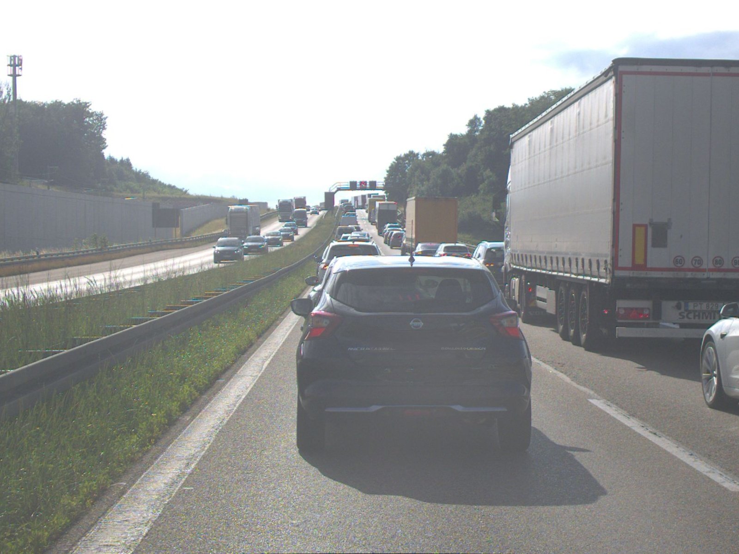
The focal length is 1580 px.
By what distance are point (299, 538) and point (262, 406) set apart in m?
6.83

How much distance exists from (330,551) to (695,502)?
278cm

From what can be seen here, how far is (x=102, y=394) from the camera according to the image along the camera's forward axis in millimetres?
11205

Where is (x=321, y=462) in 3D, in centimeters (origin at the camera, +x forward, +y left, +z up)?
(1127, 34, -131)

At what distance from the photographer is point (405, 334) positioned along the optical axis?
11.1 meters

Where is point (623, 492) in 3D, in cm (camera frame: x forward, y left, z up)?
(1009, -162, -137)

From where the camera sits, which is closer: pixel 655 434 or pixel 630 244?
pixel 655 434

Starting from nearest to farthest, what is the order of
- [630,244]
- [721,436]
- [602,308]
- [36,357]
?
[36,357], [721,436], [630,244], [602,308]

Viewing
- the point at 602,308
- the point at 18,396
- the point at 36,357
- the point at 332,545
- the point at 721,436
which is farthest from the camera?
the point at 602,308

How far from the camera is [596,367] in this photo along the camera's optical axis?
66.7 ft

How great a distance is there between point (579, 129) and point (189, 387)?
12.0 metres

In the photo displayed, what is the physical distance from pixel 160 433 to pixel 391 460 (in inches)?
81.7

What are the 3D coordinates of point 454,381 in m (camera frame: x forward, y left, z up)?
(11.08, -0.60, -0.73)

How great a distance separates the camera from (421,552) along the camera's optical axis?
796cm

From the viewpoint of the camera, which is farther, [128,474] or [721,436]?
[721,436]

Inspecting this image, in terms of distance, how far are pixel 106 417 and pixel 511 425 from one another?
116 inches

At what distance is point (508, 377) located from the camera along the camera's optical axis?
36.9 ft

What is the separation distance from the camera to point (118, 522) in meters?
8.73

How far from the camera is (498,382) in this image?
11.2 m

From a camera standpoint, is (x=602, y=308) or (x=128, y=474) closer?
(x=128, y=474)

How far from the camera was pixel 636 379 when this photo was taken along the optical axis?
61.4 ft

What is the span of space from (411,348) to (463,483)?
1.27m

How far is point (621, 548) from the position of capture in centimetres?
822
